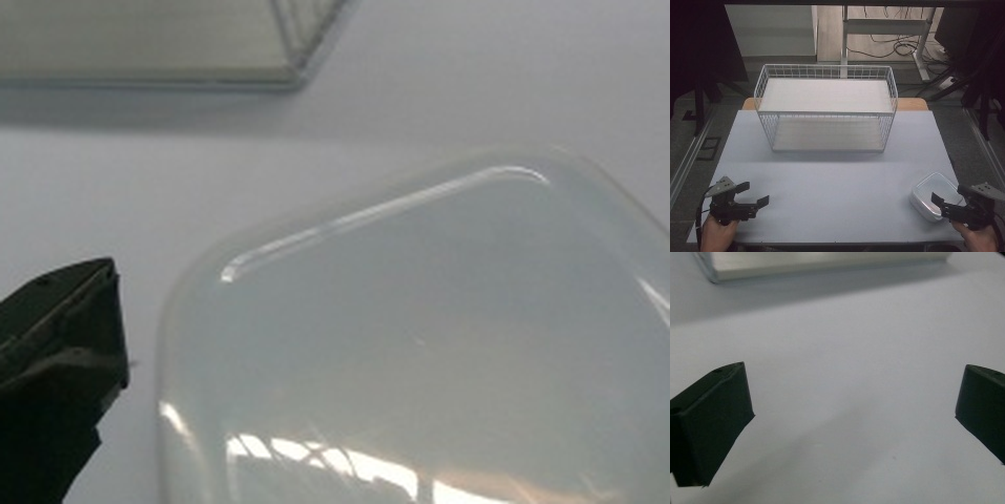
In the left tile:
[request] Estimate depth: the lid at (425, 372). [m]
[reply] 0.202 m
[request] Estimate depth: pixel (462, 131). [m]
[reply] 0.275 m
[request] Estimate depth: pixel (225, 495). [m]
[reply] 0.190 m
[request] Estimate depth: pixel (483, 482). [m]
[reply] 0.174 m
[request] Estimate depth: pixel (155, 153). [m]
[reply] 0.321 m
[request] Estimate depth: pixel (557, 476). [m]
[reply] 0.171 m
